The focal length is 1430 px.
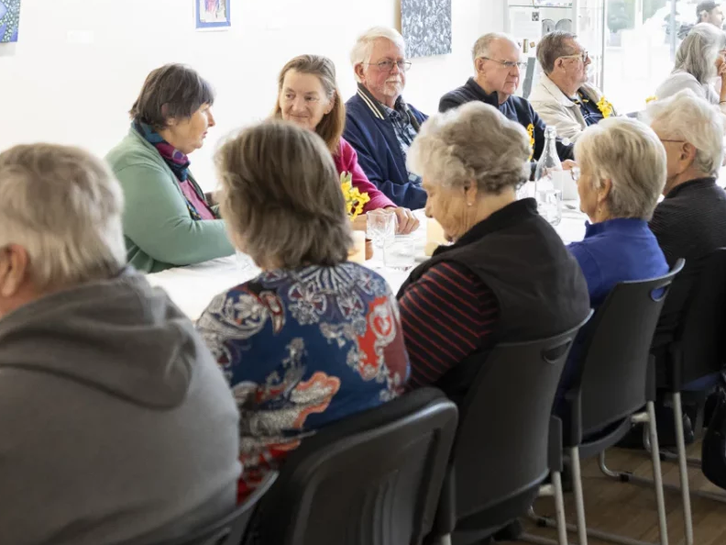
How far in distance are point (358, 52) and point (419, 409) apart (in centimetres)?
388

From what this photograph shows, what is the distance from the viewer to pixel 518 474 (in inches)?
111

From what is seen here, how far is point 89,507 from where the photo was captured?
67.3 inches

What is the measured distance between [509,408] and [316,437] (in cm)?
76

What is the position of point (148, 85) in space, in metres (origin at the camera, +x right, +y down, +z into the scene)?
(-0.64, -0.56, 4.23)

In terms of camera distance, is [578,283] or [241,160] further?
[578,283]

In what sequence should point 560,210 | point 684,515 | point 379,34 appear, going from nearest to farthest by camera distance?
point 684,515 < point 560,210 < point 379,34

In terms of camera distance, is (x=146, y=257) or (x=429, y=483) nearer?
(x=429, y=483)

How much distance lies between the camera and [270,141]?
244 centimetres

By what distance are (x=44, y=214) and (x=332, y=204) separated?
2.35 ft

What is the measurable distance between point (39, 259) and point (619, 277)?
1.84 metres

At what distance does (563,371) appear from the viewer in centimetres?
323

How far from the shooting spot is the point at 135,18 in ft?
21.1

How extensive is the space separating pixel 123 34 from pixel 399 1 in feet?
7.87

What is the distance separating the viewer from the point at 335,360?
2.28 metres

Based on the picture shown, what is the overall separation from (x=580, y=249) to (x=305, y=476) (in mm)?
1593

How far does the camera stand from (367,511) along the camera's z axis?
7.26 ft

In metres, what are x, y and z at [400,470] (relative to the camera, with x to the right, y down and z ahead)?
(0.06, 0.31, 2.22)

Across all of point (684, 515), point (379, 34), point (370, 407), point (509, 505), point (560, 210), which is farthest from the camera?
point (379, 34)

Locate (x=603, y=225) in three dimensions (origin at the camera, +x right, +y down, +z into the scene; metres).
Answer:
(0.58, -0.11, 3.48)

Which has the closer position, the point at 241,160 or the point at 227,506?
the point at 227,506

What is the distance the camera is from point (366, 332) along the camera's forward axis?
2338 mm

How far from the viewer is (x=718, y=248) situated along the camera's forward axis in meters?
3.82
